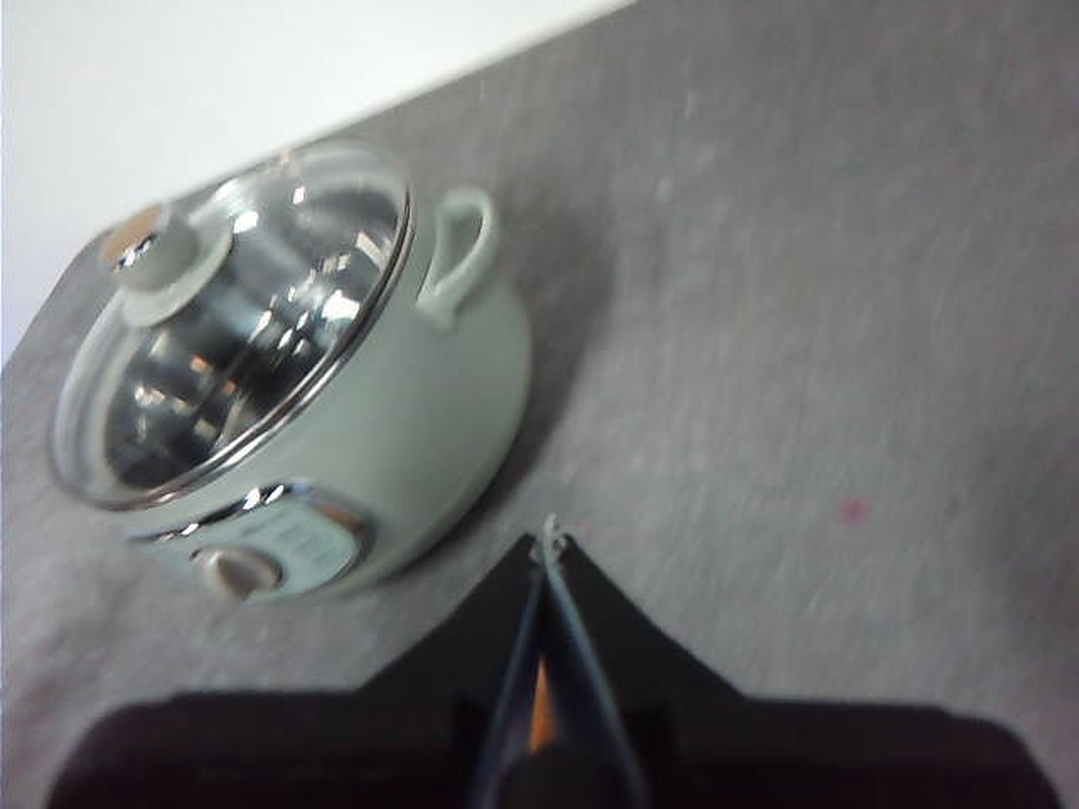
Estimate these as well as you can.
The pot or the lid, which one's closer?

pot

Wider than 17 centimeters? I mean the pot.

yes

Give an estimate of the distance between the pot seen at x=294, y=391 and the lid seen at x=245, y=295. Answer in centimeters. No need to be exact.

15

